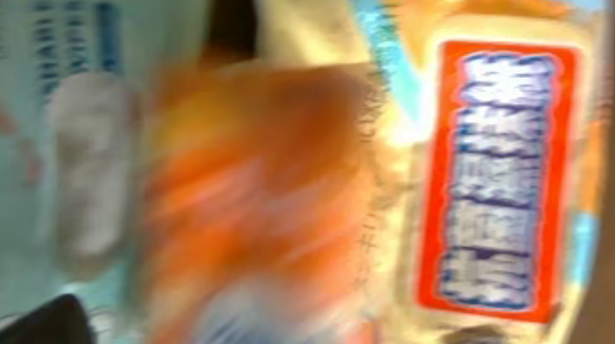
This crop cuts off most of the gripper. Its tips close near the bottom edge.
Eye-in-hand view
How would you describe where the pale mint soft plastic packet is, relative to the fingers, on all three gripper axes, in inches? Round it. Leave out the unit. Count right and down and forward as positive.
(-3, -2, 2)
